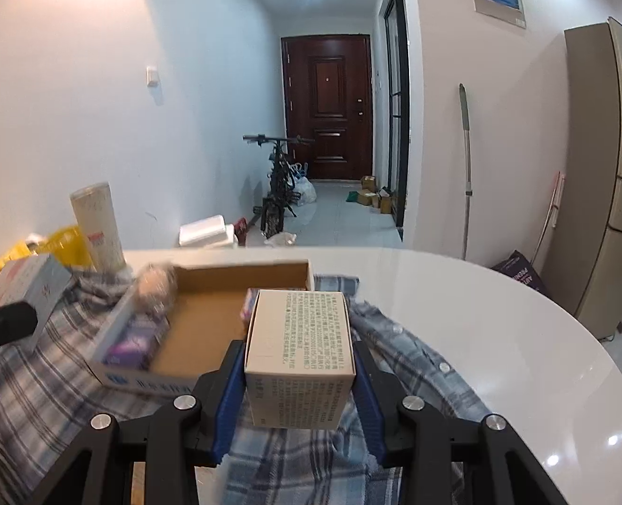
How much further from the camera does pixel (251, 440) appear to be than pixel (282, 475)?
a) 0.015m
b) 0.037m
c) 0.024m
b)
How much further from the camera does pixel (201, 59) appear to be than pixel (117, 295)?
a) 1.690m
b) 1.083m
b)
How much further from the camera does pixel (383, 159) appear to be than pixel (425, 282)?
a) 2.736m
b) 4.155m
a)
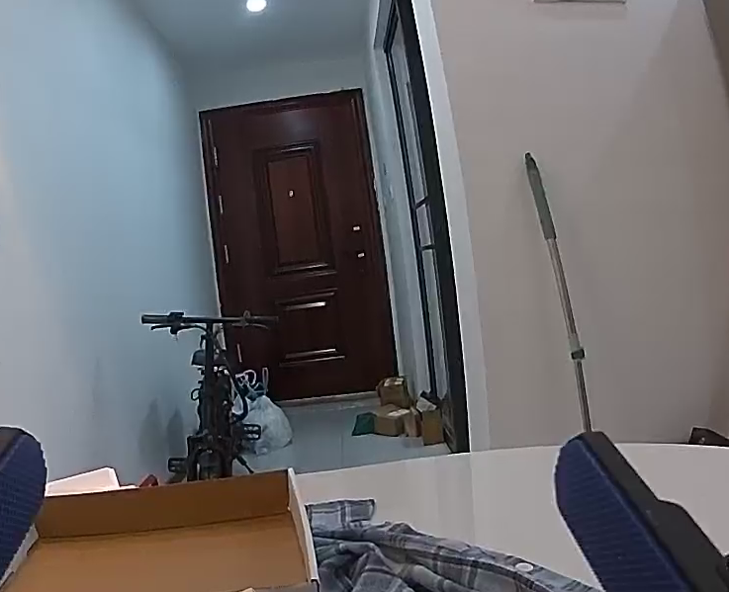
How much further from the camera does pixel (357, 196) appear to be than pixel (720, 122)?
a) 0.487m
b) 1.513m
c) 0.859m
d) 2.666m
d)
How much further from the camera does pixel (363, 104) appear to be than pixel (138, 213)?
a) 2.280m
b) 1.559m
b)
